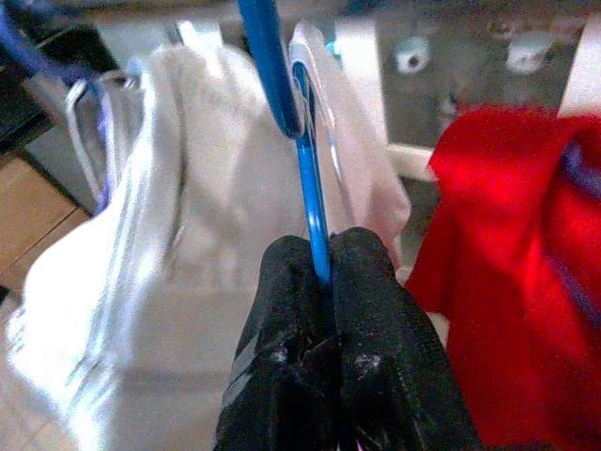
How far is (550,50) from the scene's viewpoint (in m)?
0.491

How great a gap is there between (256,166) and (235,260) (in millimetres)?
68

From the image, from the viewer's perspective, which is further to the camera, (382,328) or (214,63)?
(214,63)

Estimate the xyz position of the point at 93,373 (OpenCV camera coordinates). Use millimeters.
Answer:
(-93, 68, 167)

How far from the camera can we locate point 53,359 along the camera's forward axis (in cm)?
16.7

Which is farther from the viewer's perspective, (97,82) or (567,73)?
(567,73)

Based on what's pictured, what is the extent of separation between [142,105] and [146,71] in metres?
0.022

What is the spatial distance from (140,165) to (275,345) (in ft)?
0.498

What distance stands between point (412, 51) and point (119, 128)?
495 mm

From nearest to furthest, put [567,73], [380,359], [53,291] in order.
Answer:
[380,359], [53,291], [567,73]

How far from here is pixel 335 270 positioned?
0.263 ft

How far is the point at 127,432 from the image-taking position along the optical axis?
0.176 m

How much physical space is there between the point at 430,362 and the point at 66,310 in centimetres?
16.6

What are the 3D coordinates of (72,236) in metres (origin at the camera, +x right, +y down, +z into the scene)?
(-0.105, 0.007, 0.172)

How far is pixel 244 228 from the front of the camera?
246mm

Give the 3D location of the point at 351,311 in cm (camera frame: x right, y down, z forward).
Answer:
(0.9, 1.6, 6.6)

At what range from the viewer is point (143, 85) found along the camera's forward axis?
0.676 feet

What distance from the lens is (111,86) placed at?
0.633 ft

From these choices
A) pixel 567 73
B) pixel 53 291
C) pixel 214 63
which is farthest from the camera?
pixel 567 73

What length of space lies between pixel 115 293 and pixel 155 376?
0.156ft

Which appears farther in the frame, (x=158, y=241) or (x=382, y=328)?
(x=158, y=241)

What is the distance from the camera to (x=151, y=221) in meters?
0.184

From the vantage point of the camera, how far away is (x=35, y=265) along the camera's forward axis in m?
0.173
